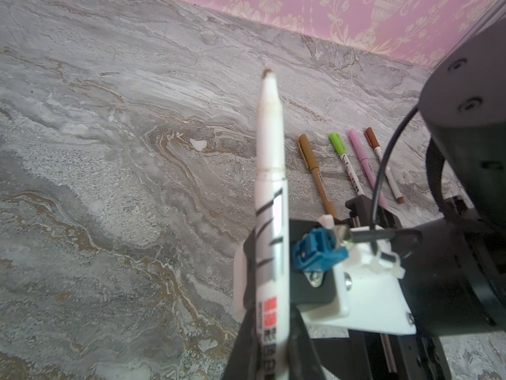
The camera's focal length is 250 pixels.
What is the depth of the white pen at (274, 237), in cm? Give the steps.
Actual size ≈ 1.0 cm
Edge pixels: (255, 237), (289, 237)
Size in pixels = 289 - 255 = 34 px
Depth = focal length * actual size / size in pixels = 250 * 1.0 / 34 = 7.4 cm
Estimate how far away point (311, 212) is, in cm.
32.6
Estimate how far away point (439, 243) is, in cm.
13.3
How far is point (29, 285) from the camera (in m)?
0.196
